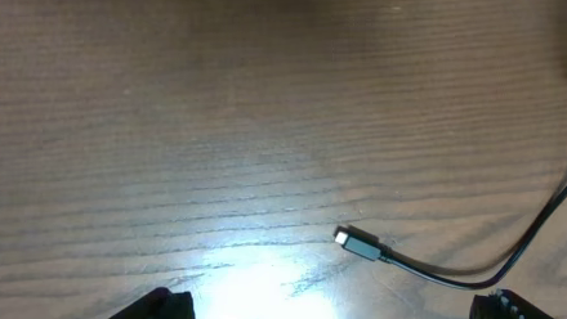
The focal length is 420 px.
Q1. plug visible?
A1. Yes.

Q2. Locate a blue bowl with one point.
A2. There isn't a blue bowl in this view.

Q3. Is the camera more than 10 centimeters away from the point at x=205, y=143?
A3. Yes.

